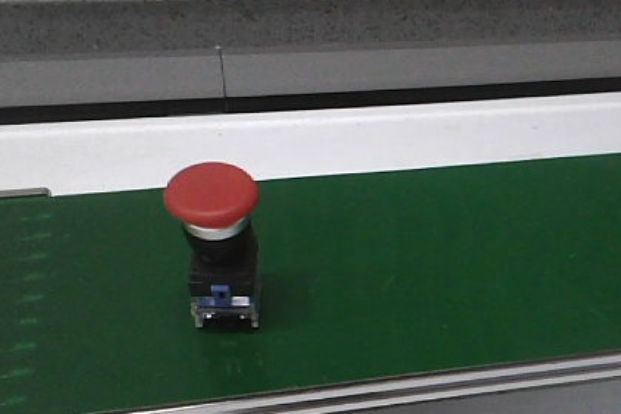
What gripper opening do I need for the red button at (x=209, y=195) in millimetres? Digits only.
37

